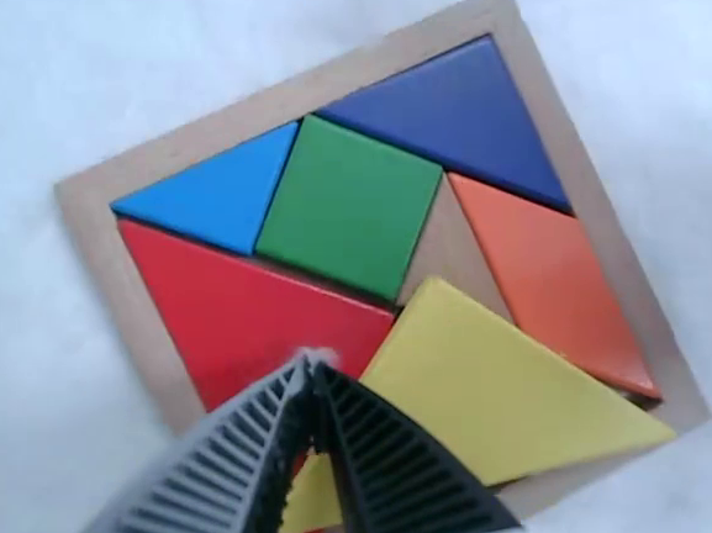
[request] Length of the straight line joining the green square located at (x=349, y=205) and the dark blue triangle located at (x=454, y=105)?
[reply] approx 36 mm
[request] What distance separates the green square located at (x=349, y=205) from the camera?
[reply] 131 mm.
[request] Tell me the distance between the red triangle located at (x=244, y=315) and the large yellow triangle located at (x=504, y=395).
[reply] I get 61 mm.
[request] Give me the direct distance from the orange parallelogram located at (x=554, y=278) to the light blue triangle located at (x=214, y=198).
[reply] Approximately 83 mm.
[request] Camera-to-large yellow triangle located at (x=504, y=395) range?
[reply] About 125 mm.
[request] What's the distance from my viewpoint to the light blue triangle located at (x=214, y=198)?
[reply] Close to 129 mm.
